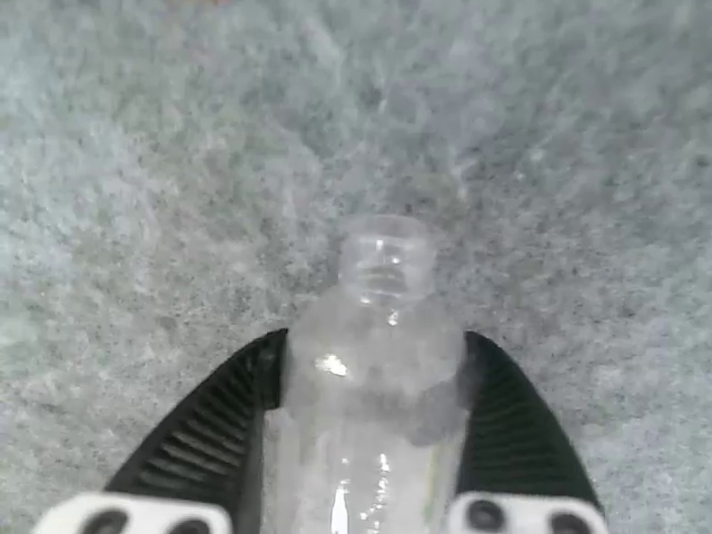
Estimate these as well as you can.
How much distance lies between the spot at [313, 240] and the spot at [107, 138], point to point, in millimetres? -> 52 millimetres
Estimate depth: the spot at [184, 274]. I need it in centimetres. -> 12.8 centimetres
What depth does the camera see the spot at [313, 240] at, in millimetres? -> 125 millimetres
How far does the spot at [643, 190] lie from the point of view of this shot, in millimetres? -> 121 millimetres
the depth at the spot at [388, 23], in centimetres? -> 10.6 centimetres
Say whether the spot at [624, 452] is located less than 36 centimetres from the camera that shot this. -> Yep
